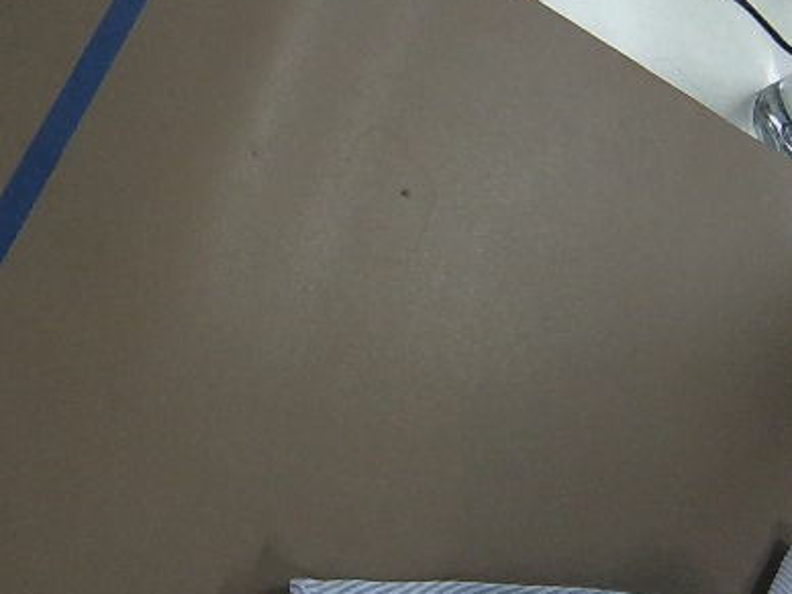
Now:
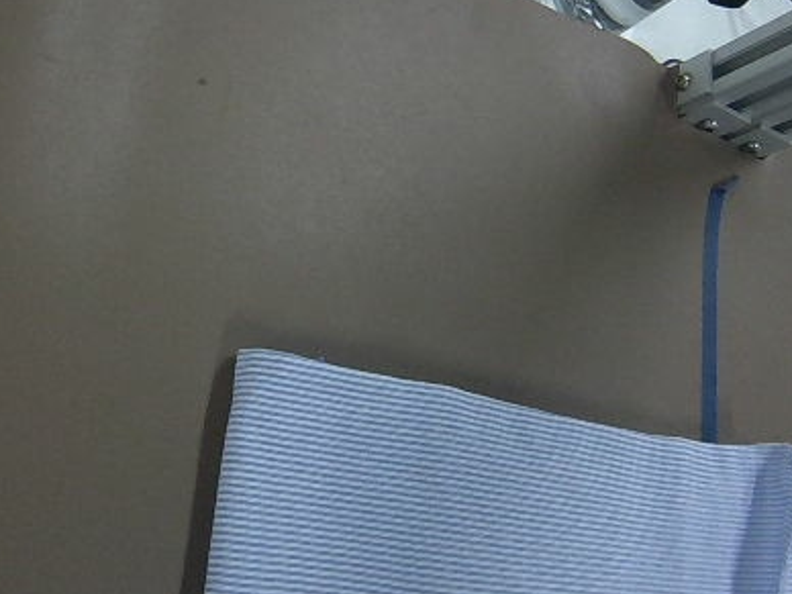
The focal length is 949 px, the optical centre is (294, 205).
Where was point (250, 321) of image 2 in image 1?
[430, 463]
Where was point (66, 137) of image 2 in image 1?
[262, 239]
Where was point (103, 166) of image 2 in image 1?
[295, 274]
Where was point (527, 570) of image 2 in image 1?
out of view
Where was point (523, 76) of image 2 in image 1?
[742, 223]
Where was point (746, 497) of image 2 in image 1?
out of view
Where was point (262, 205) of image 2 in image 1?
[454, 335]
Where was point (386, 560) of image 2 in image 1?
out of view
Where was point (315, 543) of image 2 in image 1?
out of view
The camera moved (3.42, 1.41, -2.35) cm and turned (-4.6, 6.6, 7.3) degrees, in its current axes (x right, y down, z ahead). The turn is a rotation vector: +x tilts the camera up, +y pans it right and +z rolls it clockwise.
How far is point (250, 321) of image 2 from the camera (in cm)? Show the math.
In image 1: (430, 463)
Lens distortion: small
Corrected for the turn = (430, 463) rotated by (4.6, -6.6, -7.3) degrees = (344, 369)
Disparity in x = 344 − 250 = 94 px
Pixels from centre = 344 − 294 = 50 px
Depth = (focal length × move right − pixels from centre × move ahead) ÷ disparity = (949 × 3.42 − 50 × (-2.35)) ÷ 94 = (3245.58 − (-117.5)) ÷ 94 = 3363.08 ÷ 94 = 35.8 cm
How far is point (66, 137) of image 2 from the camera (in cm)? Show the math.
In image 1: (262, 239)
Lens distortion: small
Corrected for the turn = (262, 239) rotated by (4.6, -6.6, -7.3) degrees = (152, 174)
Disparity in x = 152 − 66 = 86 px
Pixels from centre = 152 − 294 = -142 px
Depth = (focal length × move right − pixels from centre × move ahead) ÷ disparity = (949 × 3.42 − (-142) × (-2.35)) ÷ 86 = (3245.58 − 333.7) ÷ 86 = 2911.88 ÷ 86 = 33.9 cm
